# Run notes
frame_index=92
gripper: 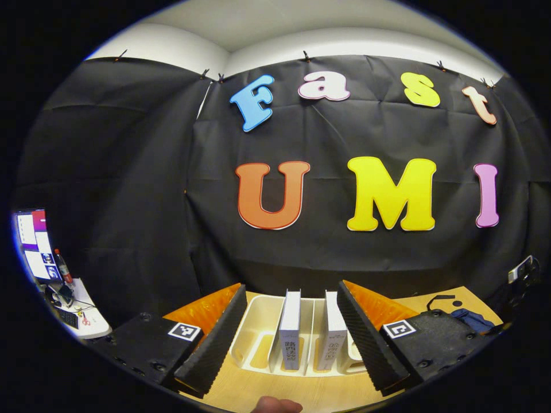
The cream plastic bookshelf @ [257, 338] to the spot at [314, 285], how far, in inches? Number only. 12.7
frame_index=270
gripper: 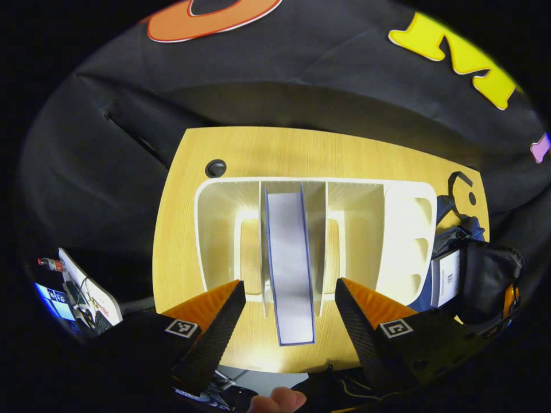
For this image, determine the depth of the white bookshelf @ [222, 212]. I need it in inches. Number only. 11.6
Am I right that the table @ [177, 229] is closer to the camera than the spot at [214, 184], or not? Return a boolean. false
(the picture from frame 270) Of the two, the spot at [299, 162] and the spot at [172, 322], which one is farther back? spot at [299, 162]
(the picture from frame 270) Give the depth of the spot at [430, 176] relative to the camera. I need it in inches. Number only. 15.7
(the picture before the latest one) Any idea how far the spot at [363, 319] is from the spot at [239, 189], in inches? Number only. 26.7
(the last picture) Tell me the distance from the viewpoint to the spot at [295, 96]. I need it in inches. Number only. 12.4
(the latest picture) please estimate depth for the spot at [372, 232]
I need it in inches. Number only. 9.7
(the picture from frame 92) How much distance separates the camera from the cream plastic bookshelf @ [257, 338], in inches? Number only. 15.5
